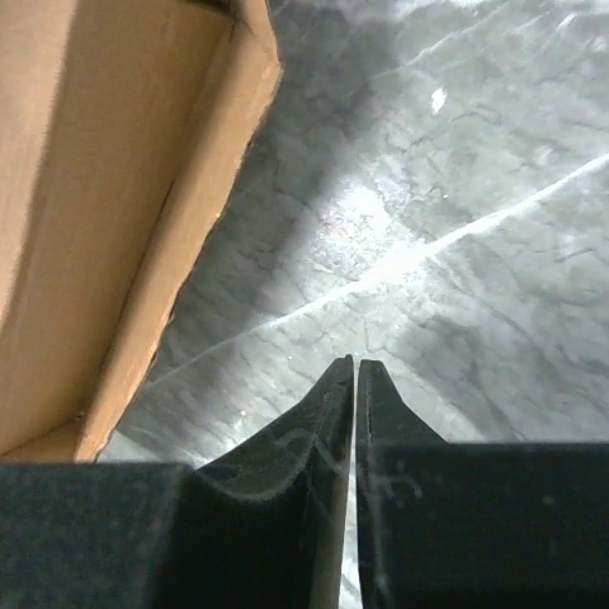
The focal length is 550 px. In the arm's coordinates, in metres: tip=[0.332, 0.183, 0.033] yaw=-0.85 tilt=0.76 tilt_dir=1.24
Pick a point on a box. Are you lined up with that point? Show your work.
Box: pixel (71, 108)
Going straight down, the gripper lands at: (388, 350)
Offset right in the image: about -0.063 m
Offset up in the image: about 0.068 m
Image right, in the arm's axes = (cos(yaw), sin(yaw)) = (cos(-0.85), sin(-0.85)) = (0.660, -0.751)
Image up, in the arm's axes = (-sin(yaw), cos(yaw)) = (0.751, 0.660)
Move = offset right * image right + offset up * image up = -0.063 * (0.660, -0.751) + 0.068 * (0.751, 0.660) = (0.009, 0.092) m
New position = tip + move = (0.332, 0.183) + (0.009, 0.092) = (0.341, 0.275) m
Length of the move = sqrt(0.009^2 + 0.092^2) = 0.092 m
Lined up (within 0.02 m)? 0.092 >= 0.02, so no
